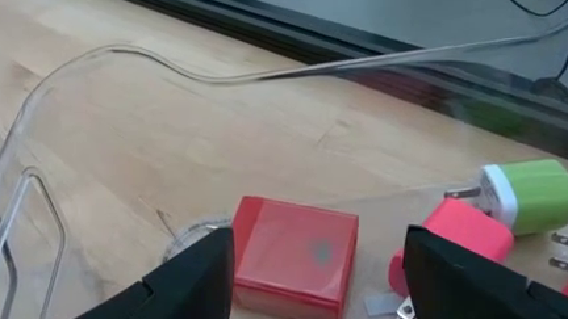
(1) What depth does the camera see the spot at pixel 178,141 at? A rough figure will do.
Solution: ~27 cm.
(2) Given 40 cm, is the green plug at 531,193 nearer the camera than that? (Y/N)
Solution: Y.
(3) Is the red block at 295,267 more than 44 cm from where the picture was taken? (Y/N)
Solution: N.
